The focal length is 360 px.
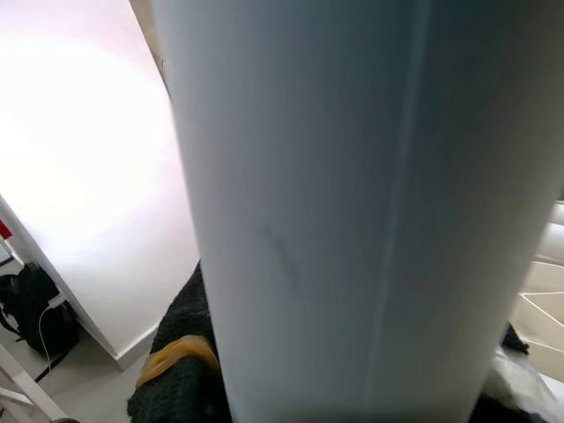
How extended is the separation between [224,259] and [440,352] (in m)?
0.040

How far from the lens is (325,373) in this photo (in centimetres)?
6.3

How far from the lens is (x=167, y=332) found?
0.068 metres

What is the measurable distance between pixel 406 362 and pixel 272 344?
0.023m

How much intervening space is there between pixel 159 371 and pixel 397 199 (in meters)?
0.052

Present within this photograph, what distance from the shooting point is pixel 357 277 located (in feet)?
0.177

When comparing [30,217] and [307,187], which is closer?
[307,187]

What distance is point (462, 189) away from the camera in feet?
0.157

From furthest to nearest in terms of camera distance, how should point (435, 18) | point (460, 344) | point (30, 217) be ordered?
point (30, 217) → point (460, 344) → point (435, 18)

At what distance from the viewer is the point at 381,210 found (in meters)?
0.049

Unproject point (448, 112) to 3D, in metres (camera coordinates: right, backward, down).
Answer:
(0.021, -0.044, -0.011)

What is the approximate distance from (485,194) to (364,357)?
33mm

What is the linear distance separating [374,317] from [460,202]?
0.022 m

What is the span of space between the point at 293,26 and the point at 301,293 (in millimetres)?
38

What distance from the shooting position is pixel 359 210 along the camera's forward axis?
49 millimetres

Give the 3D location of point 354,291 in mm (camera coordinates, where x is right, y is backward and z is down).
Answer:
(11, -55, 13)

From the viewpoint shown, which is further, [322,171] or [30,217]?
[30,217]

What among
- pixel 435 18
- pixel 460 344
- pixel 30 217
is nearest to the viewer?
pixel 435 18

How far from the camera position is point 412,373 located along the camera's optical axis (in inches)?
2.42

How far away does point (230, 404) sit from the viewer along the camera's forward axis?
0.070 metres

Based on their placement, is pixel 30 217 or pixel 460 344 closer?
pixel 460 344

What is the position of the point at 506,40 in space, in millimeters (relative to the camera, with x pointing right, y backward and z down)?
(26, -41, -19)

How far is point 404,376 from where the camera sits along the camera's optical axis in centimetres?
6.2
